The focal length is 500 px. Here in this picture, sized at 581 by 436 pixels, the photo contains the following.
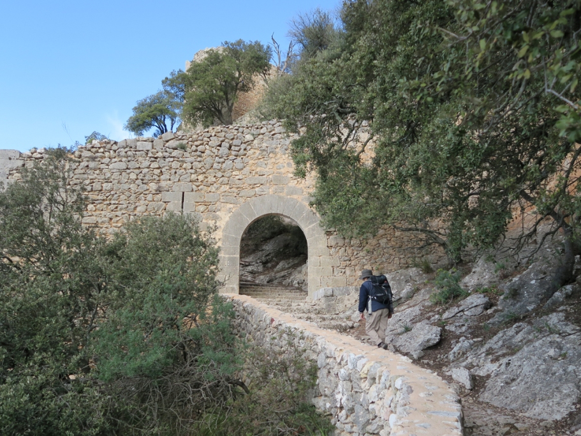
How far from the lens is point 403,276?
10.6m

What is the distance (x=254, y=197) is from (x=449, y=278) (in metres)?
4.82

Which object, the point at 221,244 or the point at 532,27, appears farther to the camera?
the point at 221,244

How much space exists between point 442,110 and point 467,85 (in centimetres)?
80

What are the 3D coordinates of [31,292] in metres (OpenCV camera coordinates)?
(-3.25, 0.94, 6.35)

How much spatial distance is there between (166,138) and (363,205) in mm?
5717

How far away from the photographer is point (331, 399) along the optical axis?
16.1 feet

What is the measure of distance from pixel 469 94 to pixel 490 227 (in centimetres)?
234

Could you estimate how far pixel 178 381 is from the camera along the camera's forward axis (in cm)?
623

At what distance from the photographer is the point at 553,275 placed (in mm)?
7331

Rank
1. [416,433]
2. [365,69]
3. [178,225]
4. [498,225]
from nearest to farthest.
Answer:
1. [416,433]
2. [498,225]
3. [365,69]
4. [178,225]

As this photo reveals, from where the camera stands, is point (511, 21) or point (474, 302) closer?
point (511, 21)

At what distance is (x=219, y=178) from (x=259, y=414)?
7.09 meters

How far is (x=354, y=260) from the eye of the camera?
11.3 m

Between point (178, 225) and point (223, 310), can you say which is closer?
point (223, 310)

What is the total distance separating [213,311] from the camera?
704 cm

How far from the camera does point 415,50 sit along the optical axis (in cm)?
534

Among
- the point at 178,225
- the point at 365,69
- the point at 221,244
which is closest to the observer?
the point at 365,69

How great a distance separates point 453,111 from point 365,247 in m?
6.90

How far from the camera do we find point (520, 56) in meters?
2.83

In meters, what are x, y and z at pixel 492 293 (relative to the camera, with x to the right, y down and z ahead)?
(3.23, 1.22, 7.93)

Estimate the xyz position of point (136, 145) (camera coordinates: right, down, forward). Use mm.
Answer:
(-3615, -1690, 11785)

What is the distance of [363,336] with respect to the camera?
27.7 ft
